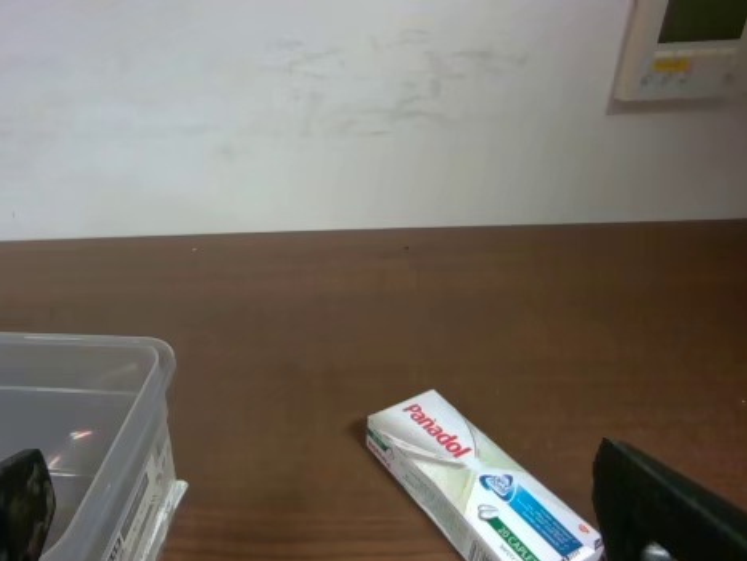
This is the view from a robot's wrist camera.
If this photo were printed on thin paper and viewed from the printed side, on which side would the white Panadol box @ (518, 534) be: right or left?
right
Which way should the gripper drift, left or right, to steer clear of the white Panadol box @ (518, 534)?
left
